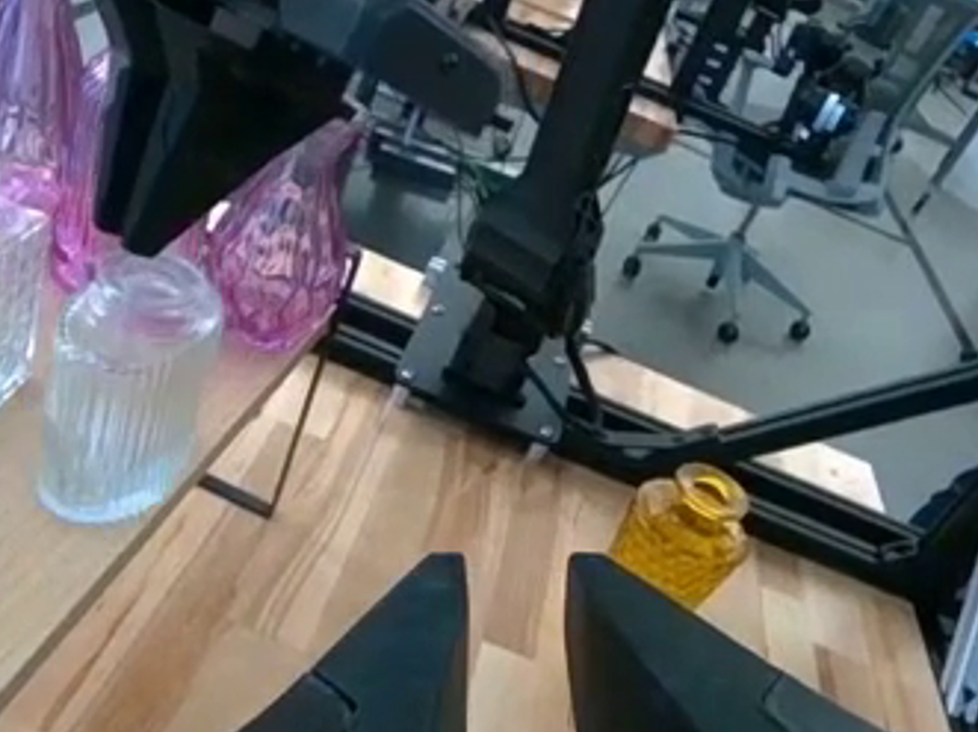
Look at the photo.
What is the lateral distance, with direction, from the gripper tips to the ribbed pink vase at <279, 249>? 0.079 m left
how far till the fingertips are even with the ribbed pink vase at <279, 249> 0.305 m
